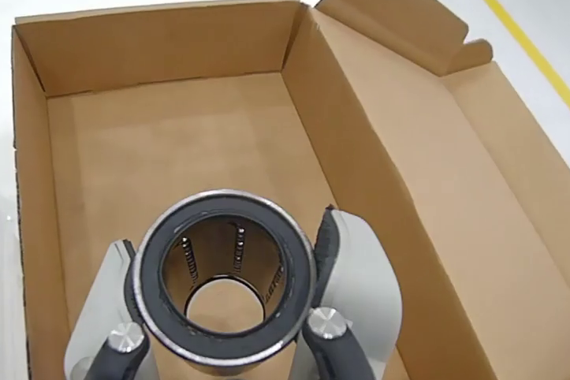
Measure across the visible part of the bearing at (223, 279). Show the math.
Real size ≈ 5.2 cm
Edges: (178, 356), (271, 201)
Size in pixels = √((271 - 178)² + (356 - 201)²) = 181 px
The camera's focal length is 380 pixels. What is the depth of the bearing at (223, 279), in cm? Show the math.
Depth = focal length × real size / size in pixels = 380 × 5.2 / 181 = 10.9 cm
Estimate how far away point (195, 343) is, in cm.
9.9
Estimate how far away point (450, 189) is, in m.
0.245
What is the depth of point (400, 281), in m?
0.229
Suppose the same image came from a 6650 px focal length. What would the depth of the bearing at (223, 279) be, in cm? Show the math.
Depth = focal length × real size / size in pixels = 6650 × 5.2 / 181 = 191.0 cm
